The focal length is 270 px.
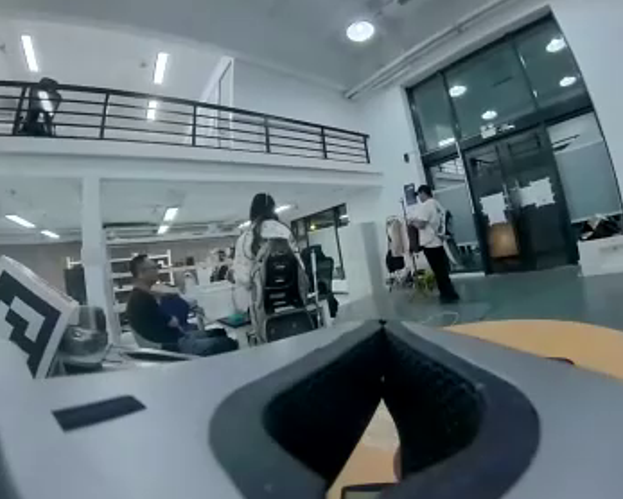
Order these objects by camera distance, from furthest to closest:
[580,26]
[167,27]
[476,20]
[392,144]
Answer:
[392,144] → [167,27] → [476,20] → [580,26]

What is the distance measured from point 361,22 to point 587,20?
148.98 inches

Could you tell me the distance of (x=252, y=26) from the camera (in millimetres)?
4072

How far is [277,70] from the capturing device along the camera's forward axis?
478.6cm

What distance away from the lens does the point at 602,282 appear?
6.598 ft

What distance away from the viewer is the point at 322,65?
493.7 centimetres

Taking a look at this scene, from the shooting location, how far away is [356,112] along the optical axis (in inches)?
223.07

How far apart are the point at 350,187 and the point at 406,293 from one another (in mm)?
2357

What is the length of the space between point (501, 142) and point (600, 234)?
2.230m

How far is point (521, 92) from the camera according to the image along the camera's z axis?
3.075 m

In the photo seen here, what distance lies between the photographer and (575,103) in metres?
2.401

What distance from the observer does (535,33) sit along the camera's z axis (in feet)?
8.315

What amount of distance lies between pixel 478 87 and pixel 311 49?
11.517ft

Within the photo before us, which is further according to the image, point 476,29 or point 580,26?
point 476,29

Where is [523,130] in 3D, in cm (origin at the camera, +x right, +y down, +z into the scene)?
(339.4, -185.7, 320.8)

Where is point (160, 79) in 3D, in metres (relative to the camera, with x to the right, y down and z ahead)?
(-3.300, -3.230, 4.803)

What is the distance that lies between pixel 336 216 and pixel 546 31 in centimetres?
553.0

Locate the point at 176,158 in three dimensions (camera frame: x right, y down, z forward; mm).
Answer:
(-1930, -1176, 3651)

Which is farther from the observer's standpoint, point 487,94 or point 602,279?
point 487,94

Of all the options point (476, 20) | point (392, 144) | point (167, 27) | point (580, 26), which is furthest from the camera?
point (392, 144)

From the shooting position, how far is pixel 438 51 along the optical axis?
379.2 centimetres

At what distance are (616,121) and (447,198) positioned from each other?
320.0 cm

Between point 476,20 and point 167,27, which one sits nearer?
point 476,20
